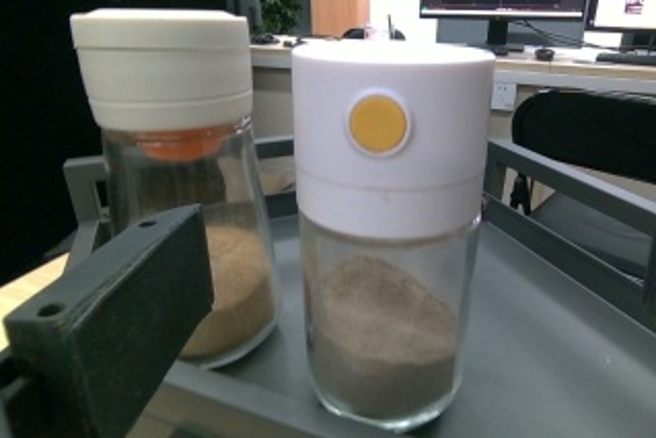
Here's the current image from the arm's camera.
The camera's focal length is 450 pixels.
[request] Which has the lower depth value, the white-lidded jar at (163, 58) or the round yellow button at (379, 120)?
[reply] The round yellow button
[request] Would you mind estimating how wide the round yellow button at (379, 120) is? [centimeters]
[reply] 1.7 cm
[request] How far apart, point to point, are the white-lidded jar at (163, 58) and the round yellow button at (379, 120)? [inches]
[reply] 3.8 in
